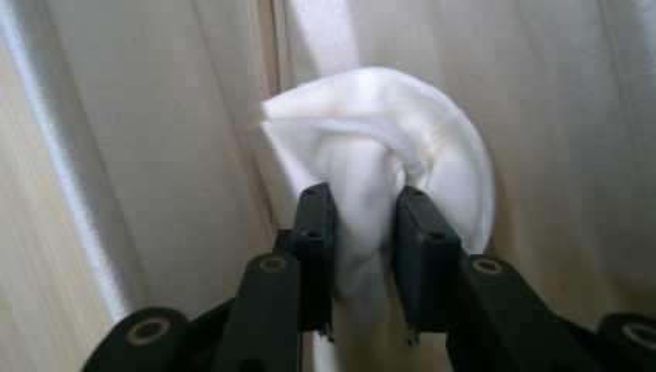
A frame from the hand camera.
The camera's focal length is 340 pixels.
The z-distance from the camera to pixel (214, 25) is 5.8 inches.
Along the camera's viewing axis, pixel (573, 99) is 2.8 inches out.
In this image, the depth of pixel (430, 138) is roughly 4.0 inches.
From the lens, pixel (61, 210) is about 6.6 inches away.
